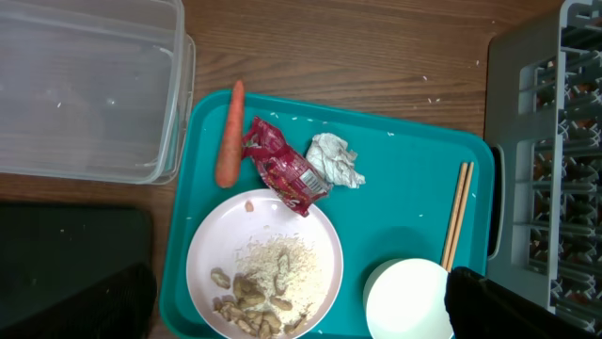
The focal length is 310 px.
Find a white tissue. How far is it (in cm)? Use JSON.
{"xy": [329, 156], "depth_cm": 36.4}
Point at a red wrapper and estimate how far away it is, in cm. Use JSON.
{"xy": [289, 174], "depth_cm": 37.5}
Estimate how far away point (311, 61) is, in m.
0.408
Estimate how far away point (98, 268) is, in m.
0.349
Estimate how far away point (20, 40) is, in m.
0.352
